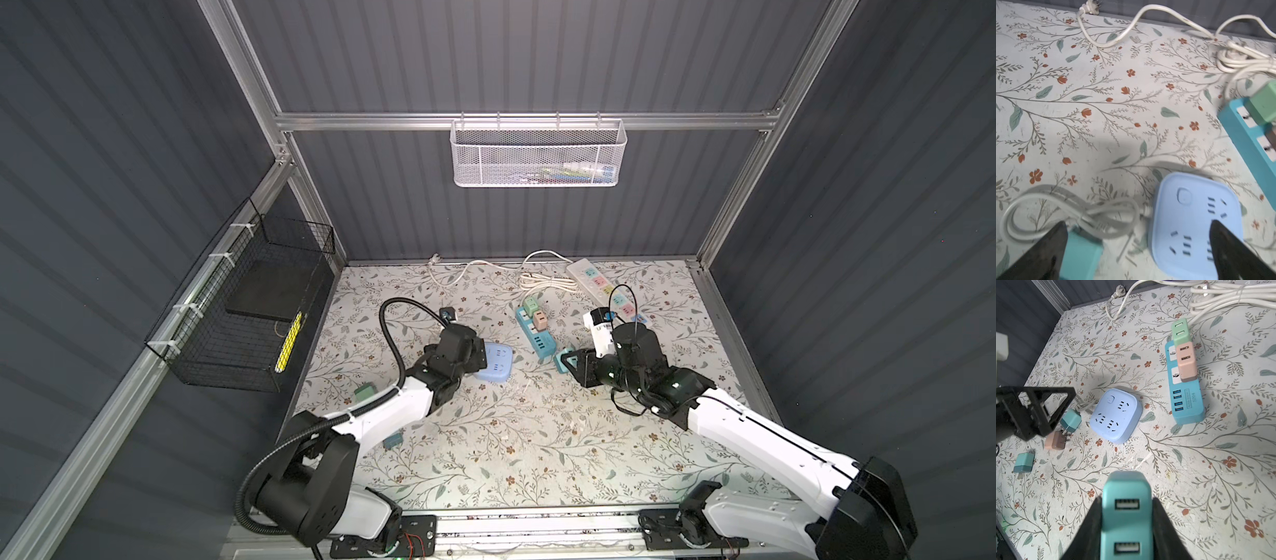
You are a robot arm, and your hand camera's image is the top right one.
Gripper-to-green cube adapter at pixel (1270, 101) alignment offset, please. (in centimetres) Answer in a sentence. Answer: Pointing the fingers straight at the green cube adapter at pixel (1270, 101) calls for a shift of 17.5 cm right and 3.7 cm up.
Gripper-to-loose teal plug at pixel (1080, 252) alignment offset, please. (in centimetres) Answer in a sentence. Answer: Pointing the fingers straight at the loose teal plug at pixel (1080, 252) calls for a shift of 5.4 cm left and 7.1 cm down.
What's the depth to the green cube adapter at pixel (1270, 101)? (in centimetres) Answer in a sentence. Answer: Relative to the camera, the green cube adapter at pixel (1270, 101) sits at a depth of 20.5 cm.
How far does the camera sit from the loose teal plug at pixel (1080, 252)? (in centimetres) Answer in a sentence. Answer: The distance from the camera to the loose teal plug at pixel (1080, 252) is 15.1 cm.
